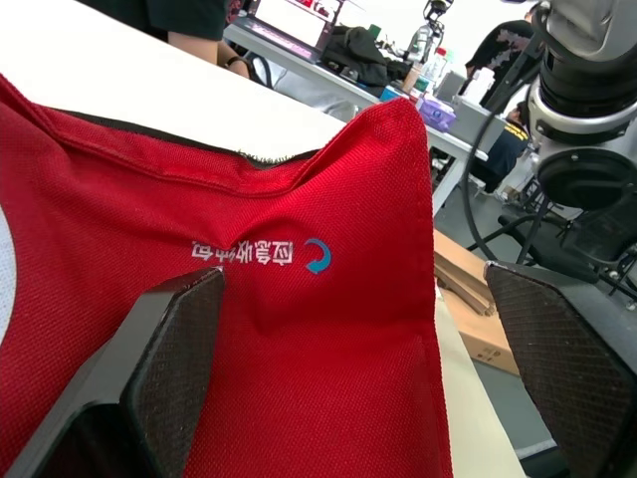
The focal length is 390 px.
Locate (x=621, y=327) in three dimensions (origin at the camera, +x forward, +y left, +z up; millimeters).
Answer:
(64, -50, -14)

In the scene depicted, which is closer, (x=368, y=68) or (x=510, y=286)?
(x=510, y=286)

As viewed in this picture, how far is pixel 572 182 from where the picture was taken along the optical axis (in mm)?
281

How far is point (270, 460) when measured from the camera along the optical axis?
0.282 ft

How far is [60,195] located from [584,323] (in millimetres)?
116

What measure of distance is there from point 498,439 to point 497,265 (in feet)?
0.471

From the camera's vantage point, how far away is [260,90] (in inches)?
20.82

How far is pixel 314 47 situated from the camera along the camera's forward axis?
1112 mm

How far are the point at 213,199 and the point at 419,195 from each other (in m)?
0.064

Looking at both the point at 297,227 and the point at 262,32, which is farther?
the point at 262,32

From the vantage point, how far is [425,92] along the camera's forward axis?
1.079m

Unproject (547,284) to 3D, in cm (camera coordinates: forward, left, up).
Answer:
(7.6, -4.4, -0.8)

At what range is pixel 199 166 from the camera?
0.129m

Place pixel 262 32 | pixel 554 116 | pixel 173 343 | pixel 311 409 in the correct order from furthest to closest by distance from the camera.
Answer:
1. pixel 262 32
2. pixel 554 116
3. pixel 311 409
4. pixel 173 343

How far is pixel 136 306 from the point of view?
7.1 cm

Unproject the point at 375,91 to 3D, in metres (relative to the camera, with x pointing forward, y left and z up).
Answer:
(1.098, -0.154, 0.425)

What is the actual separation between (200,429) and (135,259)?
0.150ft

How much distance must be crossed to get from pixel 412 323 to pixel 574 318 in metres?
0.049

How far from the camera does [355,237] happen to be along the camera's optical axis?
0.334ft

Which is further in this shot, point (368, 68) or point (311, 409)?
point (368, 68)

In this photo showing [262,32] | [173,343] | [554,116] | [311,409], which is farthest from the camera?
[262,32]

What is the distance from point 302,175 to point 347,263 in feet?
0.097

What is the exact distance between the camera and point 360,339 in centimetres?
10.9
